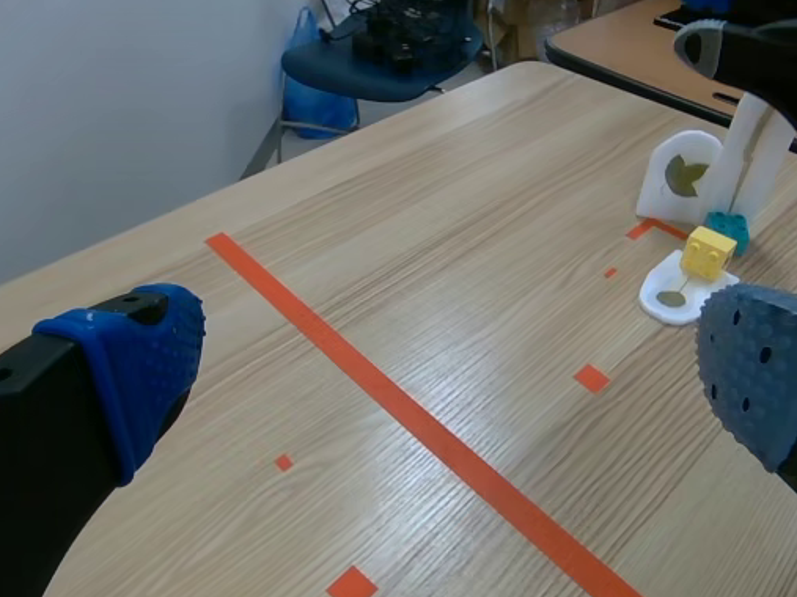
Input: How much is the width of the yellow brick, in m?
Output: From the image, the width of the yellow brick is estimated at 0.033 m.
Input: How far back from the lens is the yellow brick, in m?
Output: Seen from the camera, the yellow brick lies at a depth of 0.492 m.
